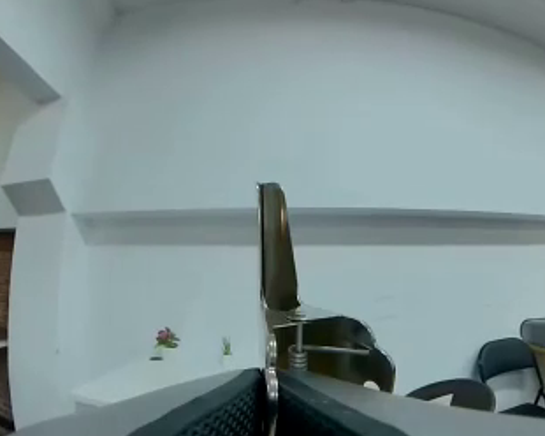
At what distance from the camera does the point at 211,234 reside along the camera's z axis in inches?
55.88

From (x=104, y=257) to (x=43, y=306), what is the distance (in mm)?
456

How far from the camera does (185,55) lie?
1.561 meters

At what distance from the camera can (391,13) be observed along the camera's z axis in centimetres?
168.6

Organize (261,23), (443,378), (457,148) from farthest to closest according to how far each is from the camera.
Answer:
(261,23), (457,148), (443,378)

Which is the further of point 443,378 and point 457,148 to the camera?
point 457,148

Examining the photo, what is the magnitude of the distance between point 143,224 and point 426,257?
163.0 centimetres

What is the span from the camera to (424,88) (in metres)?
1.491

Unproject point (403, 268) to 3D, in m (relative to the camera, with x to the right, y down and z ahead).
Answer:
(0.725, 0.267, 1.373)

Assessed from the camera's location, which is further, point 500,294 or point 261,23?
point 261,23

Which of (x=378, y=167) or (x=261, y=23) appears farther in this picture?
(x=261, y=23)

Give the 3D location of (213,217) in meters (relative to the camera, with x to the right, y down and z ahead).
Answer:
(-0.322, -0.007, 1.434)

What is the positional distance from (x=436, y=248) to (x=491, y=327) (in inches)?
24.44

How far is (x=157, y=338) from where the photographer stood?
3.842 ft

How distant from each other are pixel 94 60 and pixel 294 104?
1.447m

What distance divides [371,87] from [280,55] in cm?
58.9

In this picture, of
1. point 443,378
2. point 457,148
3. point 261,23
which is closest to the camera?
point 443,378

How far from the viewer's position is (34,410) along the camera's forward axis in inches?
38.69

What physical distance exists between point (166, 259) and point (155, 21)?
176.4 cm

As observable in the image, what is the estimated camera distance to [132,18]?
1710 millimetres

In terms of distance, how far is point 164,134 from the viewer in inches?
55.09

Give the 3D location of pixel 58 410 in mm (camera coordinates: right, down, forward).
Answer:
(-1189, 1052, 994)

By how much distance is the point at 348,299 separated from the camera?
1.331 meters
